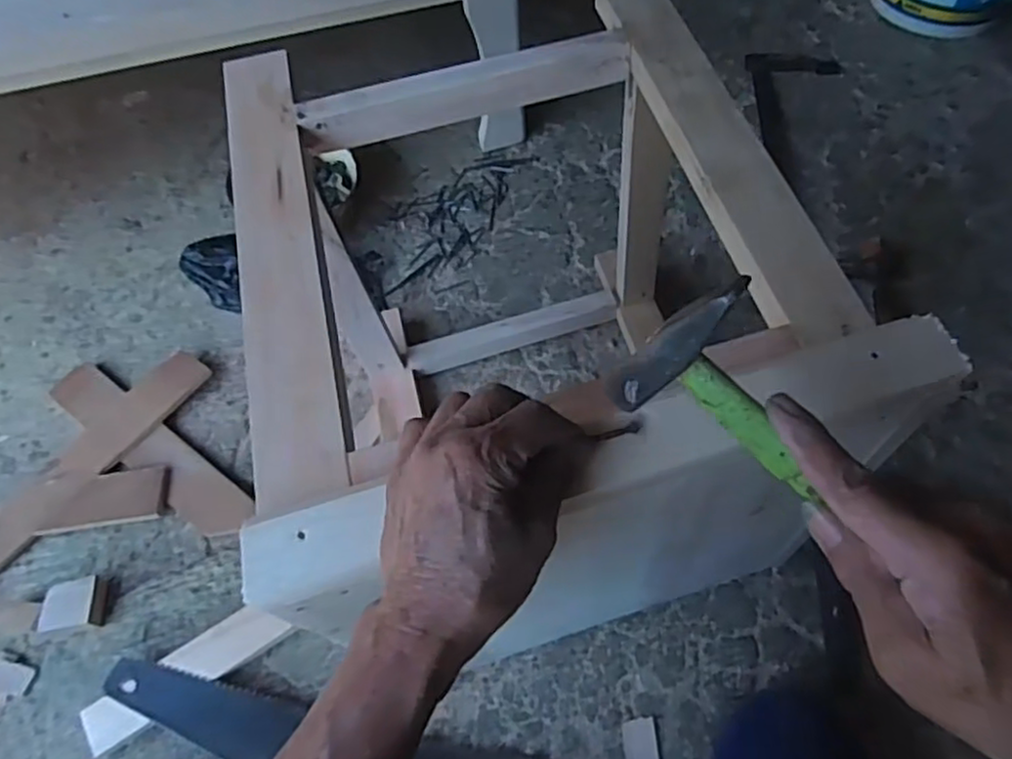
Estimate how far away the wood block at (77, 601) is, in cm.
76.6
